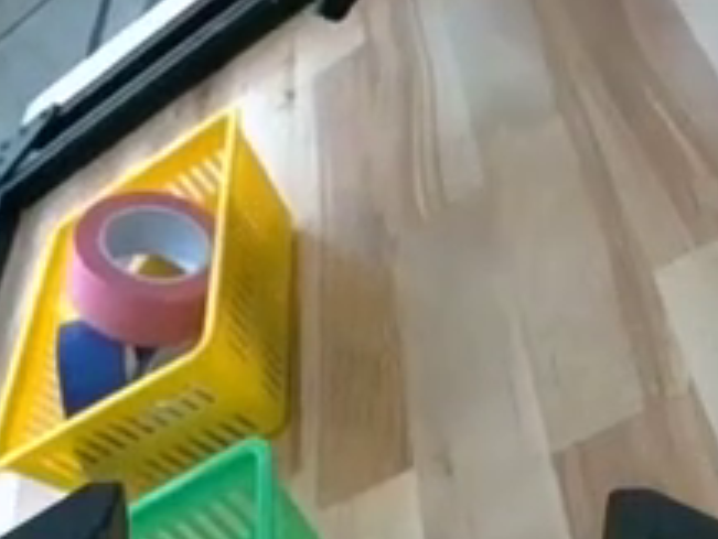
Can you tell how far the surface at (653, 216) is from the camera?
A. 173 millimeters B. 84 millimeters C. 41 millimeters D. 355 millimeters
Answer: D
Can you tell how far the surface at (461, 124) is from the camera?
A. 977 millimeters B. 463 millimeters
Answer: B
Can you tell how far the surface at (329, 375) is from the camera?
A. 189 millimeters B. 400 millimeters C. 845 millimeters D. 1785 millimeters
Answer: B
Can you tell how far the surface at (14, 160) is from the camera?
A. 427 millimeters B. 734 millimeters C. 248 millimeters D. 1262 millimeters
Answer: B
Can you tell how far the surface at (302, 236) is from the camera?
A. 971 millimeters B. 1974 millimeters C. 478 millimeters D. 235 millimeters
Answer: C
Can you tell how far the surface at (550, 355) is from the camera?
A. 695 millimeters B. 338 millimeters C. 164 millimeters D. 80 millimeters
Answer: B
